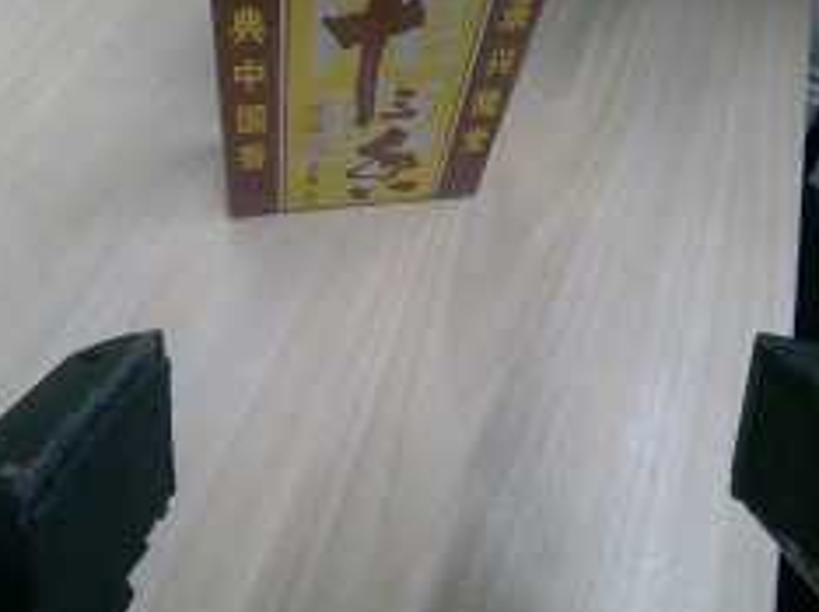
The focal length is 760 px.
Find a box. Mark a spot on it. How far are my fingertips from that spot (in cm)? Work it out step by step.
Where the fingertips would meet: at (453, 379), depth ≈ 11.4 cm
Box: at (376, 1), depth ≈ 13.2 cm
Forward = object depth − fingertip depth = 13.2 − 11.4 = 1.8 cm
Right of the fingertips ≈ -1.2 cm
Down from the fingertips ≈ -6.5 cm
Distance = √(forward² + right² + down²) = √(1.8² + (-1.2)² + (-6.5)²) = 6.9 cm
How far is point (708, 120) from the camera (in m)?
0.209
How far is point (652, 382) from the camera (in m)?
0.165
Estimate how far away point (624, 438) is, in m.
0.157
